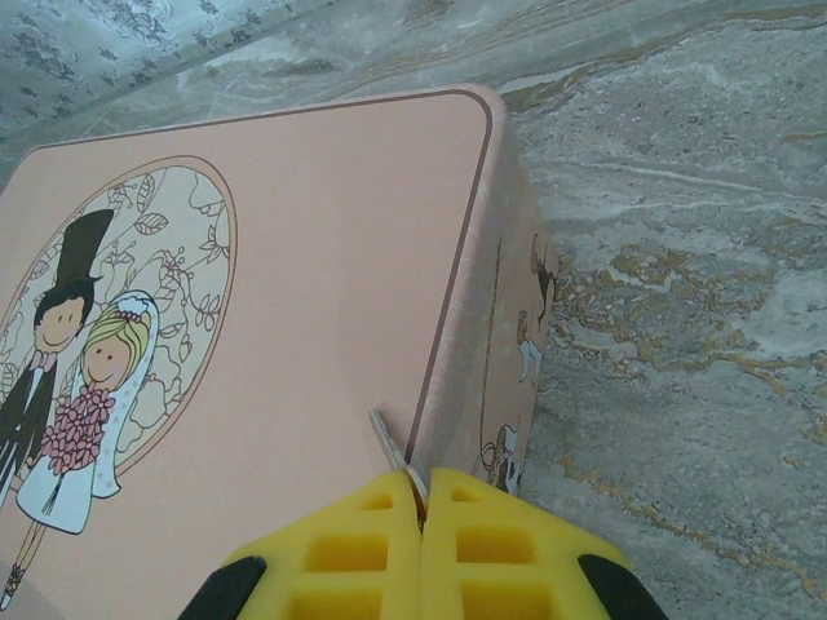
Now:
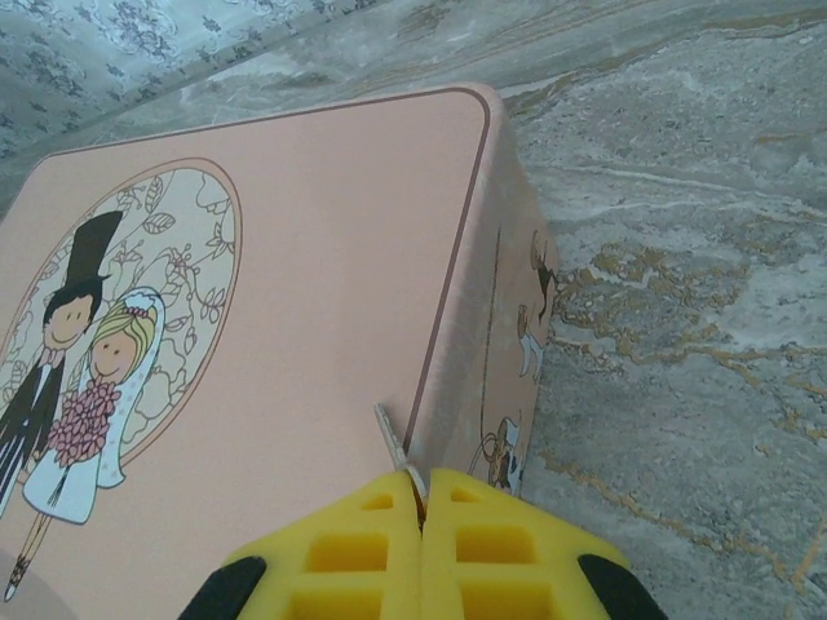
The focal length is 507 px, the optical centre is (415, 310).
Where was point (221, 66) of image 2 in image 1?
[219, 50]
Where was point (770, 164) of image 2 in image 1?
[799, 164]
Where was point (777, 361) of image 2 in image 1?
[806, 369]
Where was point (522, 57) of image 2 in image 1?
[536, 46]
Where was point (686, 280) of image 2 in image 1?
[710, 284]
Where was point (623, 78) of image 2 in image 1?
[643, 70]
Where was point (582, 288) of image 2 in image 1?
[601, 291]
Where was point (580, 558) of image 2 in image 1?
on the gripper
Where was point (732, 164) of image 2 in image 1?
[758, 163]
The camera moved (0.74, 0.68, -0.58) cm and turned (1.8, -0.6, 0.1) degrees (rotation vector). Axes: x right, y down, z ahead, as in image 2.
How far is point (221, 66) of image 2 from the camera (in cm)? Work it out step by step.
Match in image 1: (219, 50)
Lens distortion: small
Corrected for the turn = (219, 50) rotated by (-1.8, 0.6, -0.1) degrees = (228, 71)
Disparity in x = 228 - 221 = 7 px, too small to triangulate
Depth by eye ≈ 40.8 cm
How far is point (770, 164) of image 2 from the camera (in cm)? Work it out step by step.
Match in image 1: (799, 164)
Lens distortion: small
Corrected for the turn = (799, 164) rotated by (-1.8, 0.6, -0.1) degrees = (804, 179)
Disparity in x = 804 - 770 = 34 px
Pixels from centre = 804 - 415 = 389 px
Depth = (focal length × move right - pixels from centre × move ahead) / disparity = (507 × 0.74 - 389 × (-0.58)) / 34 = (375.18 - (-225.62)) / 34 = 600.8 / 34 = 17.7 cm
